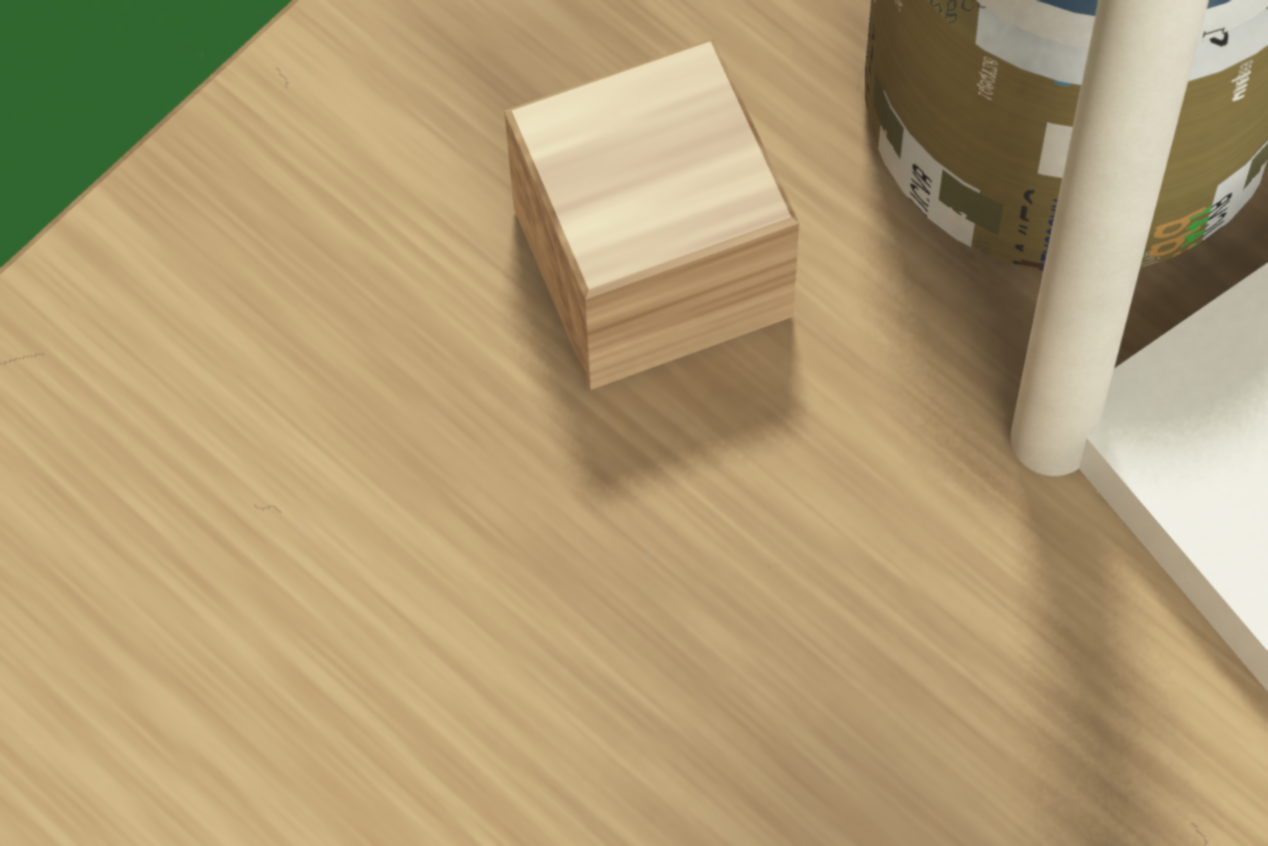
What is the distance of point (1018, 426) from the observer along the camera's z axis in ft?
2.216

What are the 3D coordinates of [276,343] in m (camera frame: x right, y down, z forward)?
(-0.069, -0.015, 0.698)

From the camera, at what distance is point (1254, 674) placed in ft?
2.186

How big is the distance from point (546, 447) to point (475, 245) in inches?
1.79

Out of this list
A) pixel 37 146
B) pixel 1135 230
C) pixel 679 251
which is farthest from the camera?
pixel 37 146

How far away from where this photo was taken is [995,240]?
69.0cm

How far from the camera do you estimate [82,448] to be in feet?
2.263

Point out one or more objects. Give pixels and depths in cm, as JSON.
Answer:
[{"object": "block", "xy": [653, 212], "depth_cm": 66.1}]

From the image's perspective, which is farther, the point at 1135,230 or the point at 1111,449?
the point at 1111,449

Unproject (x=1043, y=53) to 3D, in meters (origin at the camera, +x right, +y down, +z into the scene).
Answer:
(0.071, -0.064, 0.628)

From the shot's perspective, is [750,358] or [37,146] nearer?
[750,358]

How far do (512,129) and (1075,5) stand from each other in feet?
0.374

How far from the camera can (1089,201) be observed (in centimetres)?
58.4

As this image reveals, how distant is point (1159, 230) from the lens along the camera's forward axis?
2.238 feet

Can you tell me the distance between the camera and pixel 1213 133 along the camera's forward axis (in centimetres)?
65.2

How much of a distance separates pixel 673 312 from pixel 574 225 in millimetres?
28

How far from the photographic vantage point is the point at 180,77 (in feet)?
5.482

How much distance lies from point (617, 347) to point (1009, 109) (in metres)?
0.089
